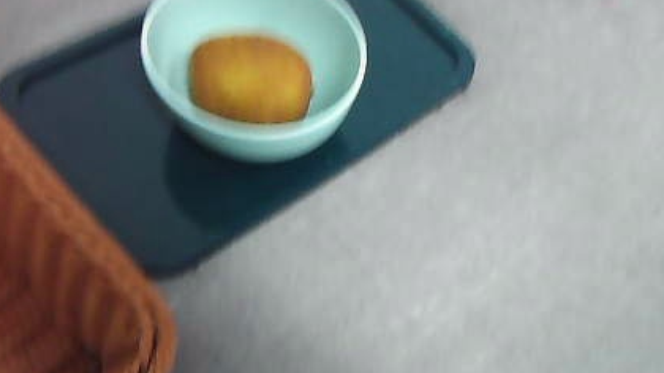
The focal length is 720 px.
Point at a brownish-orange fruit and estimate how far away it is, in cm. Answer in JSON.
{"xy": [250, 76], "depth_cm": 39.9}
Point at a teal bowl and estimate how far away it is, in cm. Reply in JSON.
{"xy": [169, 40], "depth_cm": 41.3}
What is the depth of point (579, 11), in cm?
54.4
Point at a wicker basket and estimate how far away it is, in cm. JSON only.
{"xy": [0, 340], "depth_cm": 35.0}
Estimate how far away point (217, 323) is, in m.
0.381
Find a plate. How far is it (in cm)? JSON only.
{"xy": [79, 120], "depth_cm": 41.9}
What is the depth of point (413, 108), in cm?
46.9
